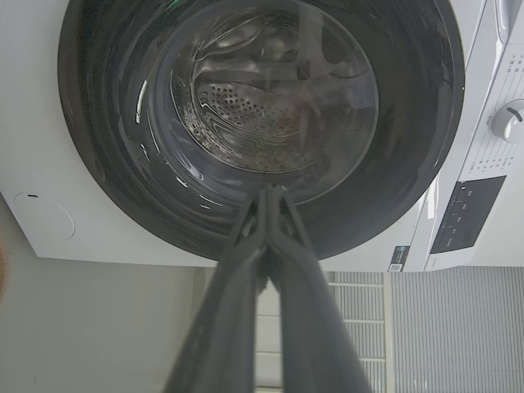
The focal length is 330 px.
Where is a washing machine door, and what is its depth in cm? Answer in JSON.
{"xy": [115, 111], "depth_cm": 42.7}
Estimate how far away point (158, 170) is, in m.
0.484
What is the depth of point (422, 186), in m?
0.447
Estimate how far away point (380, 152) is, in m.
0.449
